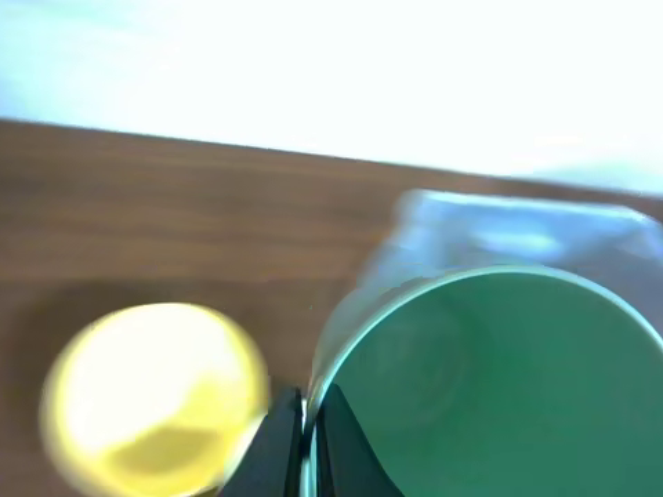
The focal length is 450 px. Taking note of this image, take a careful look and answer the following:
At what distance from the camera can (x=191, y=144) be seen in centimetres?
43.4

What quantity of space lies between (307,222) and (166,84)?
176 mm

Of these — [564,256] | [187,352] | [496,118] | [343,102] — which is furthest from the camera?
[496,118]

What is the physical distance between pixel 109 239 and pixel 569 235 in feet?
1.329

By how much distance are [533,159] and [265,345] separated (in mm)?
423

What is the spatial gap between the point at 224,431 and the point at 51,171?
25.7 cm

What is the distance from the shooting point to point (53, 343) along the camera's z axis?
1.010ft

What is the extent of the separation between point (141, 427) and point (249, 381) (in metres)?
0.079

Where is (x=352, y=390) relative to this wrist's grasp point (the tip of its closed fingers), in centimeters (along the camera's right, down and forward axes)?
(1.2, 1.2, 5.2)

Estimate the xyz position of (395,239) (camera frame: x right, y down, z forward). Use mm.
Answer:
(67, -9, 479)

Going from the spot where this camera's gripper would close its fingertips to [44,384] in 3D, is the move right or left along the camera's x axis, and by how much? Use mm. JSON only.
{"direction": "left", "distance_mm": 190}

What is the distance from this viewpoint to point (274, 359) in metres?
0.366

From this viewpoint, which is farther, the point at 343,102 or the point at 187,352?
the point at 343,102

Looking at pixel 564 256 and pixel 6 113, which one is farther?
pixel 564 256

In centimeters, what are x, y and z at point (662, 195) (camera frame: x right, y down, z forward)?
(53.6, -8.6, 74.1)

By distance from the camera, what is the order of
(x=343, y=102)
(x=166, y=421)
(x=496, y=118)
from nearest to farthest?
1. (x=166, y=421)
2. (x=343, y=102)
3. (x=496, y=118)

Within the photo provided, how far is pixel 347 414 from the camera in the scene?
78 mm

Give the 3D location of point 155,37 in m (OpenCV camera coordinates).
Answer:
(-0.133, -0.159, 0.331)

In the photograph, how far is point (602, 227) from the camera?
0.418 meters

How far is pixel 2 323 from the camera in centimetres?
30.1

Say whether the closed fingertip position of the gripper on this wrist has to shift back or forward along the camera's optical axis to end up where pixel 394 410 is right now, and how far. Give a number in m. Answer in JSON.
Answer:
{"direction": "forward", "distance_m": 0.055}

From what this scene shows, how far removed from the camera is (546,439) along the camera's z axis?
4.70 inches

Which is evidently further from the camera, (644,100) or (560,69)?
(644,100)

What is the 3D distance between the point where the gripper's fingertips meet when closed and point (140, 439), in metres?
0.254

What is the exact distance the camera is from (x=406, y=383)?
0.151 metres

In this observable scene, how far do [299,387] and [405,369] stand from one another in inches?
9.05

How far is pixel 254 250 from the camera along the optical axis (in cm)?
40.6
